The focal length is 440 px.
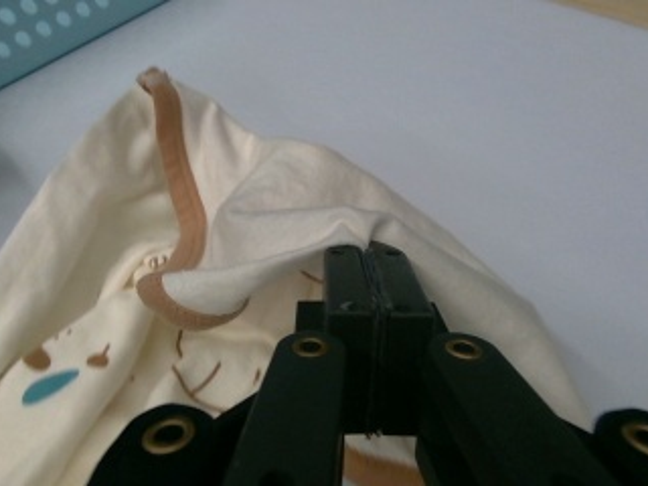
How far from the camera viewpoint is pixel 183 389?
0.493 ft

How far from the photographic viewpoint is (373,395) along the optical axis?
79mm

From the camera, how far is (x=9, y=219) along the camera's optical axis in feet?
0.75

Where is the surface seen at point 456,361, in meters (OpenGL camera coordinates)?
(0.020, -0.018, -0.068)

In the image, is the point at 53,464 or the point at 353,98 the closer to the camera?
the point at 53,464

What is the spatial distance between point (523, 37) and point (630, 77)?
6.6cm

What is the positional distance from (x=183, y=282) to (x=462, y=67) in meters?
0.21

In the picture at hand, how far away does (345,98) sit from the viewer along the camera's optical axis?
255 millimetres

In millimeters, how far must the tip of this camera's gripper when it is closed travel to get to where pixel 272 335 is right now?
63

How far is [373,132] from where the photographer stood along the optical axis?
0.24 m

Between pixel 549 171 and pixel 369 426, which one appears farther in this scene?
pixel 549 171

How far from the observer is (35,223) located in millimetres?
145

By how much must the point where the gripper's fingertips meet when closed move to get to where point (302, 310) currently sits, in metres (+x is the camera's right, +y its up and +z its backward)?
(-0.011, -0.007, 0.023)

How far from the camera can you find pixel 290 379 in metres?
0.06

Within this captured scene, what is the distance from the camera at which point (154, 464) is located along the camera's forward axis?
52 mm

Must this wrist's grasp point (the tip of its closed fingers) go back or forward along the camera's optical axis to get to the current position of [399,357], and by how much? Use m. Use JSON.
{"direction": "back", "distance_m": 0.035}

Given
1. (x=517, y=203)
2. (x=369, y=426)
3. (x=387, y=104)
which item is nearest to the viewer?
(x=369, y=426)

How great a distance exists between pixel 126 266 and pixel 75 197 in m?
0.03

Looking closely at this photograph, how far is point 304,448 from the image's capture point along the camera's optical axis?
0.05m

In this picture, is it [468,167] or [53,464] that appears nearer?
[53,464]

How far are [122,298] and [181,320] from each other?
0.02 m

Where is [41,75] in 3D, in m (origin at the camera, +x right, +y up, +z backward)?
(-0.199, 0.118, -0.306)

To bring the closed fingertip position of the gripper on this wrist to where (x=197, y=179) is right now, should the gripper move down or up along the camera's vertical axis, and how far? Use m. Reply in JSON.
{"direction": "up", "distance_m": 0.033}

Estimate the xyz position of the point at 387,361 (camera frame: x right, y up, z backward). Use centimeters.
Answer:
(1.1, -2.1, -7.7)

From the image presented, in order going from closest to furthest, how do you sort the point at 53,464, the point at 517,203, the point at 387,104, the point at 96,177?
the point at 53,464
the point at 96,177
the point at 517,203
the point at 387,104

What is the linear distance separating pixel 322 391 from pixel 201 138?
0.498 feet

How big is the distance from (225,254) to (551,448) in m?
0.12
